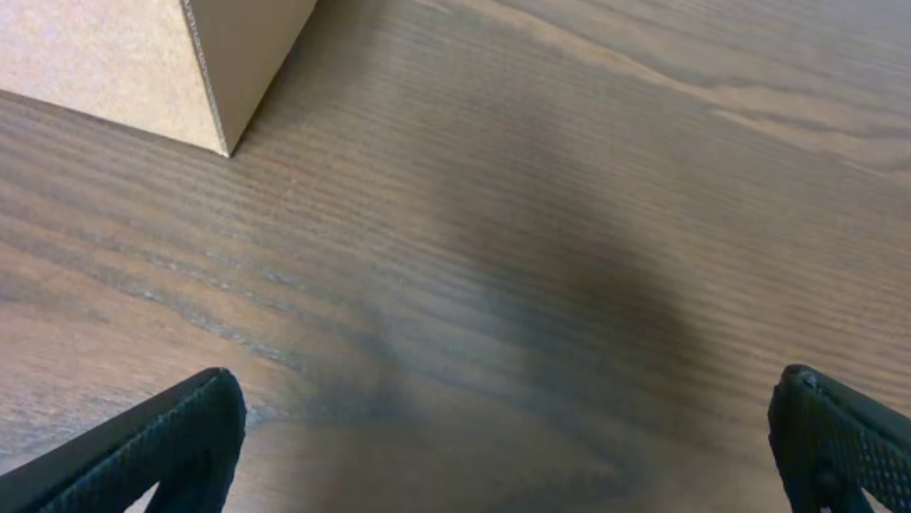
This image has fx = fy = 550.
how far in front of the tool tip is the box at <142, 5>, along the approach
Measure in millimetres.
About 77 millimetres.
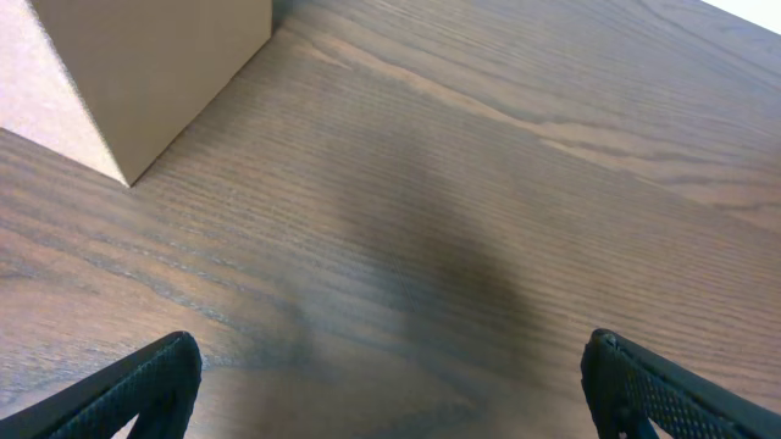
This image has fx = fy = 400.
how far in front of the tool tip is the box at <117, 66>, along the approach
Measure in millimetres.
About 80 millimetres.
